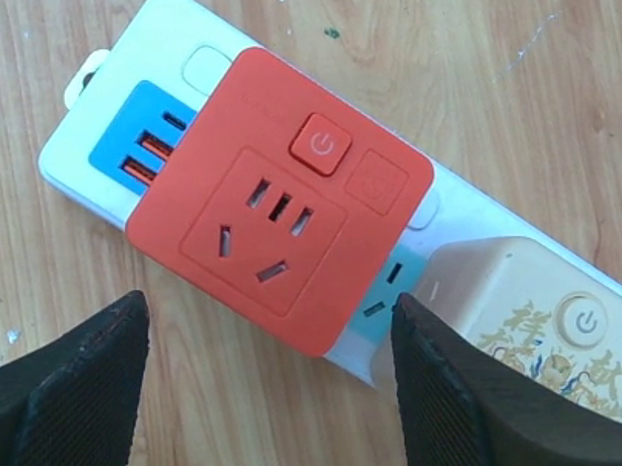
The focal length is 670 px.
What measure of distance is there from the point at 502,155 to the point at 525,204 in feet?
0.073

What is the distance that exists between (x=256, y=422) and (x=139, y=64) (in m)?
0.135

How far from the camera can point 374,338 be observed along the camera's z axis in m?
0.213

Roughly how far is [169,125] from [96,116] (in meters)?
0.024

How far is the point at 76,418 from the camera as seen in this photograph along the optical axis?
10.0 cm

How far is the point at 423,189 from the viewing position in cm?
16.9

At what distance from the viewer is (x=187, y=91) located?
22.0 centimetres

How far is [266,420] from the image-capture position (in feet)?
0.814

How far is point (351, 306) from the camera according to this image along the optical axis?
165mm

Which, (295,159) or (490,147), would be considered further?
(490,147)

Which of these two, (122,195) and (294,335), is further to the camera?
(122,195)

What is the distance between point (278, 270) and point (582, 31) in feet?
0.637

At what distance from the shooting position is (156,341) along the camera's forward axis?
24.3 cm

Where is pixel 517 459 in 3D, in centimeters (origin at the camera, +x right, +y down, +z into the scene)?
(2.0, 2.2, 6.5)

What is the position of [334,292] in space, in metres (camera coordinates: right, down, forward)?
(0.006, 0.015, 0.165)

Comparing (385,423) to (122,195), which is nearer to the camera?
(122,195)

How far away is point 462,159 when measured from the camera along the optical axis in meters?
0.268

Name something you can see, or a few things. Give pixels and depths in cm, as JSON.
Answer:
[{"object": "beige cube", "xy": [542, 326], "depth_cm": 17.3}, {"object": "white strip", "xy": [142, 33], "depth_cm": 21.8}]
